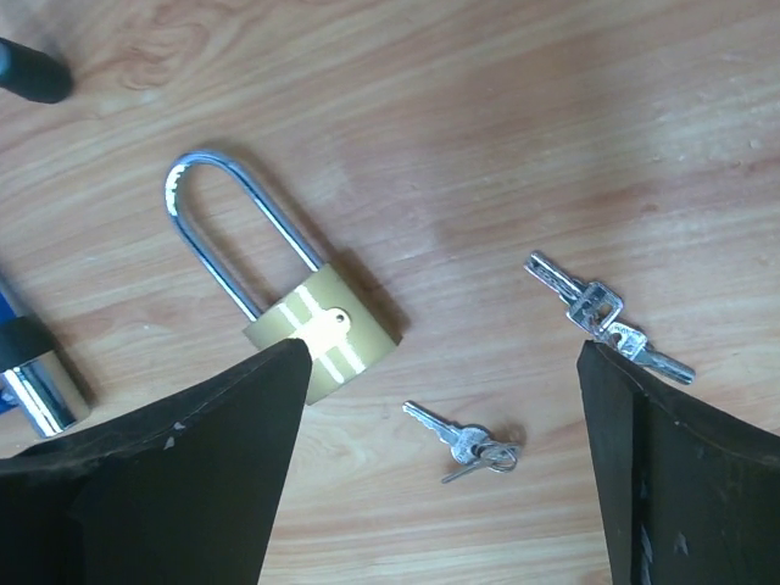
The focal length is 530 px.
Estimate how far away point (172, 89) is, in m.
0.207
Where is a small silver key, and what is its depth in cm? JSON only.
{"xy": [594, 301], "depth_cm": 20.2}
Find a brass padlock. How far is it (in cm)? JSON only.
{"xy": [321, 316], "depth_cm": 21.4}
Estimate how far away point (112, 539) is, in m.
0.067
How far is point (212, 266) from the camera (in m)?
0.223
